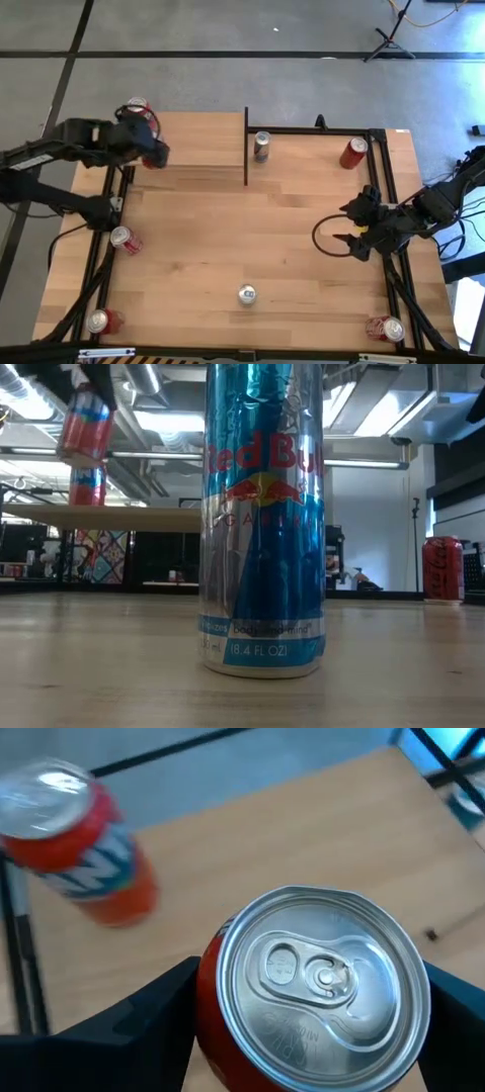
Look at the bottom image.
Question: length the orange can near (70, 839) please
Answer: about 0.123 metres

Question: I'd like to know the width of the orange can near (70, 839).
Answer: about 0.056 metres

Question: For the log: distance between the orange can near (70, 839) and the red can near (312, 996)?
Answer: about 0.157 metres

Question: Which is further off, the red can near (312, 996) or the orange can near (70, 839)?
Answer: the orange can

